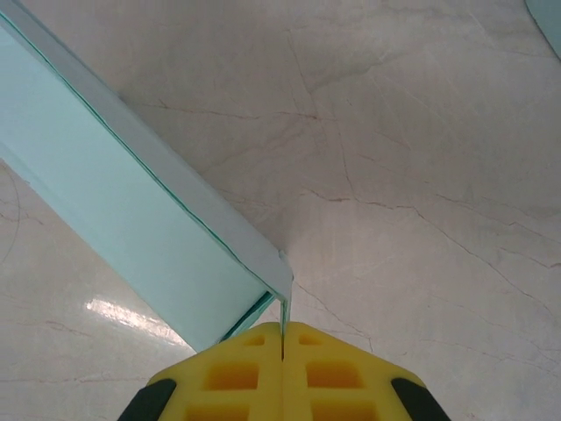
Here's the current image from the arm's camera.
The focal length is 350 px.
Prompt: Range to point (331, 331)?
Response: 217 millimetres

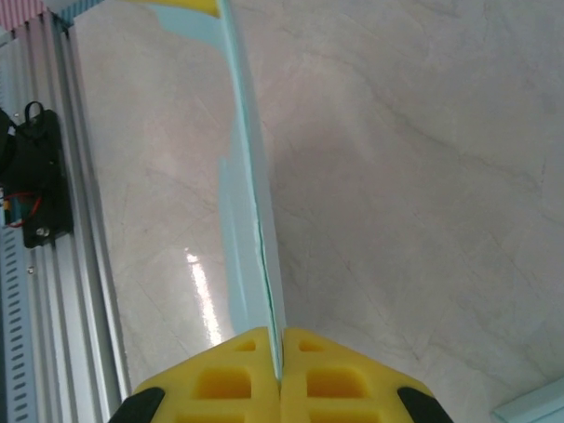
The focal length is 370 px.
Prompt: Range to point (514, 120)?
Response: 348 millimetres

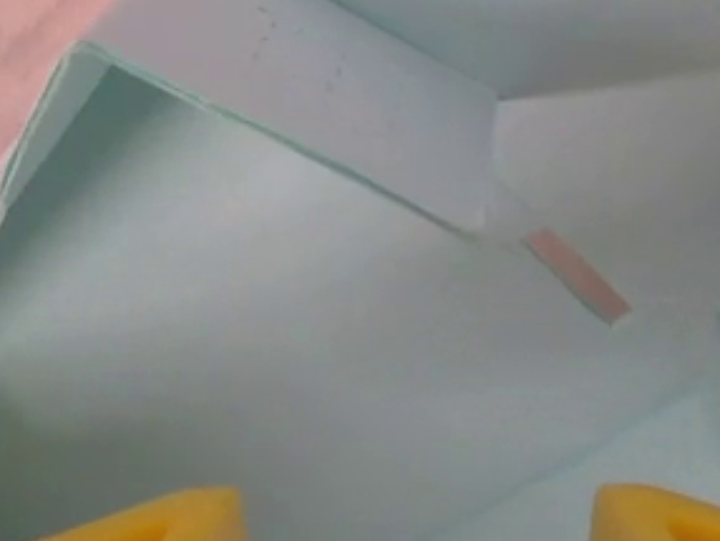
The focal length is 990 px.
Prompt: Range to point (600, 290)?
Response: 149 millimetres

